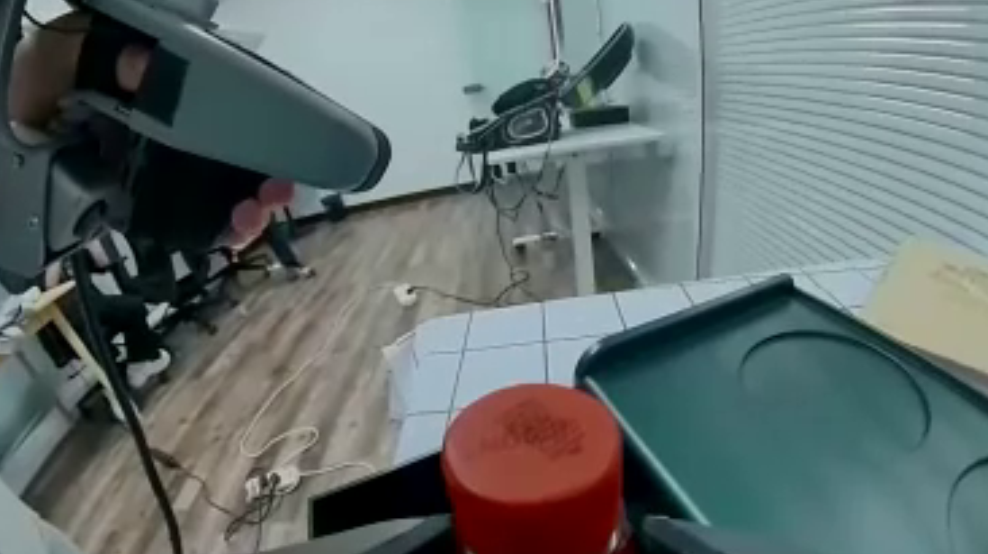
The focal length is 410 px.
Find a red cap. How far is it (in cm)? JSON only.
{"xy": [533, 455], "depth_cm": 6.4}
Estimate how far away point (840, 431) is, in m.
0.135
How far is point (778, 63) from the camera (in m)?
0.674
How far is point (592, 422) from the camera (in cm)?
6.9
